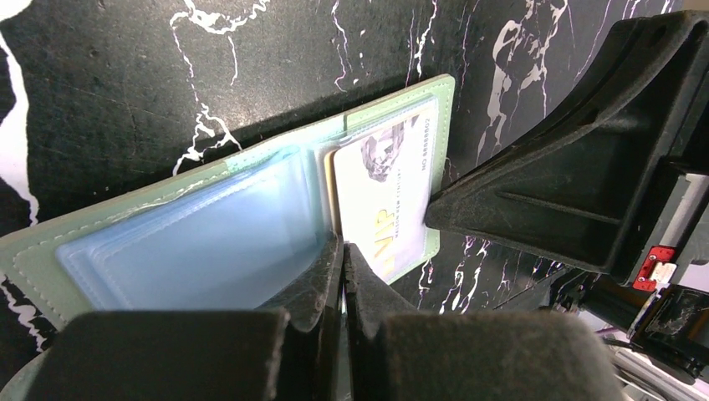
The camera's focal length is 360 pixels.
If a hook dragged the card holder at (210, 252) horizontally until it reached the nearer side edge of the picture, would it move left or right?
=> left
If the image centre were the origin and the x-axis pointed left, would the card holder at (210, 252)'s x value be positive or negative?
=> positive
